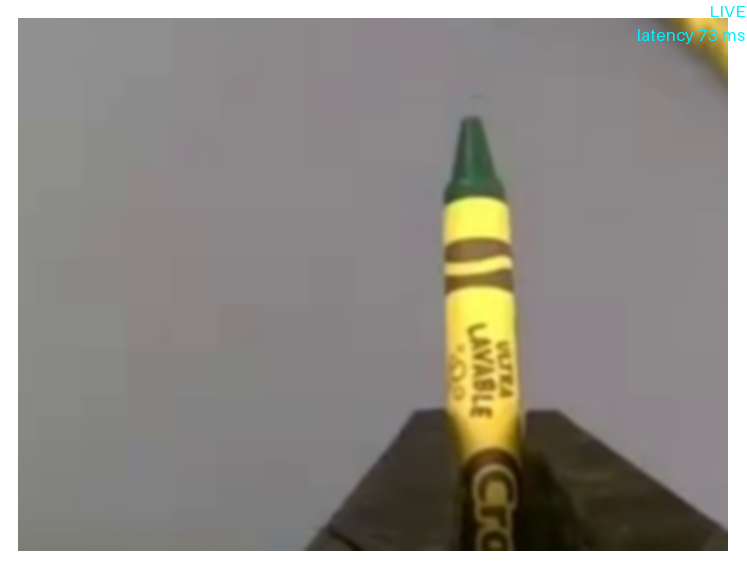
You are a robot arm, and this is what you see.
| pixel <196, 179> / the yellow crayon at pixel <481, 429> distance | 0.137 m. |
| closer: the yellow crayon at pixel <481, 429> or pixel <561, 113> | The yellow crayon at pixel <481, 429>. |
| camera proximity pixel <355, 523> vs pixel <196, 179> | Pixel <355, 523>. |
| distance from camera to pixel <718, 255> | 0.217 m. |
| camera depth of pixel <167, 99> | 0.221 m. |
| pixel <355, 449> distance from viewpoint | 0.208 m. |
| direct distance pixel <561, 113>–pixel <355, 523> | 0.165 m. |
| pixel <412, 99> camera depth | 0.222 m. |
